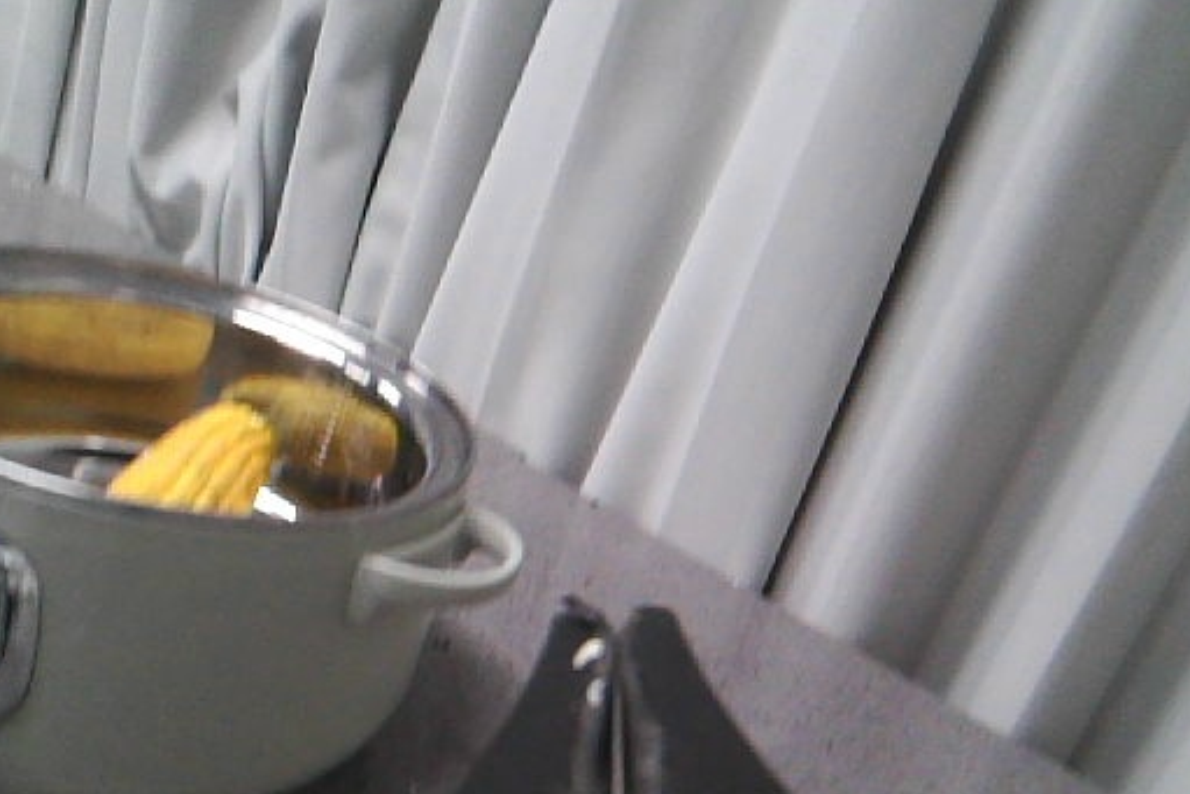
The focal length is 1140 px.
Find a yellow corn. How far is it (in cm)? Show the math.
Position in the image: (338, 436)
Edges: (298, 468), (320, 380)
Size in the image = sqrt((320 - 298)^2 + (468 - 380)^2) = 91 px
Actual size ≈ 4.2 cm
Distance = focal length * actual size / size in the image = 1140 * 4.2 / 91 = 52.6 cm
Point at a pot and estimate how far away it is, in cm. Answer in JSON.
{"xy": [85, 657], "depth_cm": 33.6}
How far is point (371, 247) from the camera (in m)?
0.915
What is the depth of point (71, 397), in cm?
51.5
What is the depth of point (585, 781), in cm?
8.2
